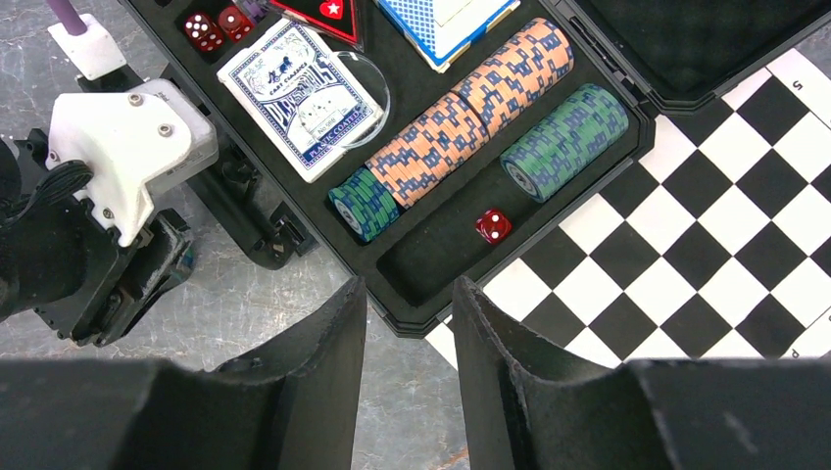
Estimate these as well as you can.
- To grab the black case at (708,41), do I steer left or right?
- right
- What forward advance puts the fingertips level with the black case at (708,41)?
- 161 millimeters
